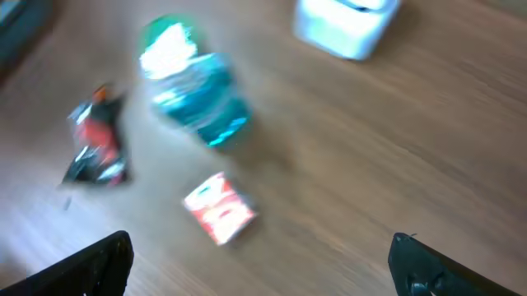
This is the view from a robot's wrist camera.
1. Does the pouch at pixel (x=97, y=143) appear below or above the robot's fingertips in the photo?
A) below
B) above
B
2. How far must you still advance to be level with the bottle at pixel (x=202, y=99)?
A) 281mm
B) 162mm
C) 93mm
B
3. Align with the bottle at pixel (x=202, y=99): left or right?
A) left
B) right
A
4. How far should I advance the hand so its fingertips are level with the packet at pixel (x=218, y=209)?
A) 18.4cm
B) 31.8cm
A
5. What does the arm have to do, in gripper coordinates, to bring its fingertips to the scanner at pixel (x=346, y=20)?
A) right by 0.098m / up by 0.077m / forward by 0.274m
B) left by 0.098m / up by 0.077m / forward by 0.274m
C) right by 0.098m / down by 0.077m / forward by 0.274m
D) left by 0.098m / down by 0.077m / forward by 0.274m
A
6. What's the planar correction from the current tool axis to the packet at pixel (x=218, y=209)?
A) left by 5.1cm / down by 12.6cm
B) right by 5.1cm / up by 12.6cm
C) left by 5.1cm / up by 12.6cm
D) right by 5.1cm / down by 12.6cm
A
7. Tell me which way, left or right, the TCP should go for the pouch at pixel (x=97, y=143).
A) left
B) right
A
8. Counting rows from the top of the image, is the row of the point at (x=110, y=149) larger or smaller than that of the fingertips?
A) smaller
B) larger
A
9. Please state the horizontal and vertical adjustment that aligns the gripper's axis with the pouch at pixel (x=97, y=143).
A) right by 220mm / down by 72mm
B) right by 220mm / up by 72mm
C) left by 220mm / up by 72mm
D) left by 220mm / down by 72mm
D
